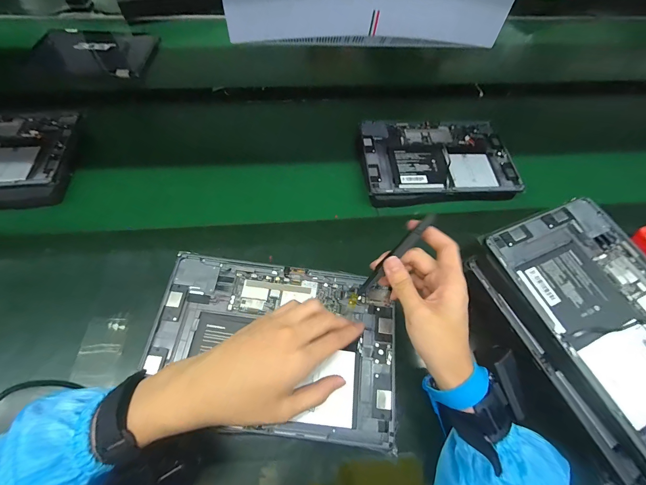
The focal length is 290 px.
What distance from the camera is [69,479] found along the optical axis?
0.216 metres

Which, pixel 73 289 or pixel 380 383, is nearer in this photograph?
pixel 380 383

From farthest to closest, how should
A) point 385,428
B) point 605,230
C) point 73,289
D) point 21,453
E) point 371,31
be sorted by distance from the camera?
1. point 371,31
2. point 73,289
3. point 605,230
4. point 385,428
5. point 21,453

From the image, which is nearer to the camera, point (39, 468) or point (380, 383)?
point (39, 468)

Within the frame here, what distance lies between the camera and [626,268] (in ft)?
1.114

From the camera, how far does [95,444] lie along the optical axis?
22.0 centimetres

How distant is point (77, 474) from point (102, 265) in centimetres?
28.8

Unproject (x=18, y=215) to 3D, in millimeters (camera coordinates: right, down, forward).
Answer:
(-455, -40, 437)

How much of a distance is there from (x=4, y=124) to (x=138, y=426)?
601 millimetres

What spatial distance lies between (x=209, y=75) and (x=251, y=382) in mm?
660

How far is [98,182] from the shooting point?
0.471m

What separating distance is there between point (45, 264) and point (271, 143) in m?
0.442

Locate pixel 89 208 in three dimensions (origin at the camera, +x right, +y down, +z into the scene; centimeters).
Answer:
(-36.7, -5.3, 45.8)

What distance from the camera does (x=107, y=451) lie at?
220 millimetres

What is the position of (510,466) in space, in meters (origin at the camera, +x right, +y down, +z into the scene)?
(0.158, 0.189, 0.246)

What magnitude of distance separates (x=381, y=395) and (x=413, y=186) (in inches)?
12.35

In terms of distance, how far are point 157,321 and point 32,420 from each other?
111 mm

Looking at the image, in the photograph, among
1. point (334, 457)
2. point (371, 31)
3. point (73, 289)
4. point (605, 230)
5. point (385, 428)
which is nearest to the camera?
point (385, 428)

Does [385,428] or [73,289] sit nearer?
[385,428]

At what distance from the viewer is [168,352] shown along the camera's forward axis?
11.90 inches

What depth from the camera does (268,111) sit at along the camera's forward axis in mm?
627

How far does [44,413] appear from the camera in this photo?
23.0 centimetres

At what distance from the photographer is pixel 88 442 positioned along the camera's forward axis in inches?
8.70
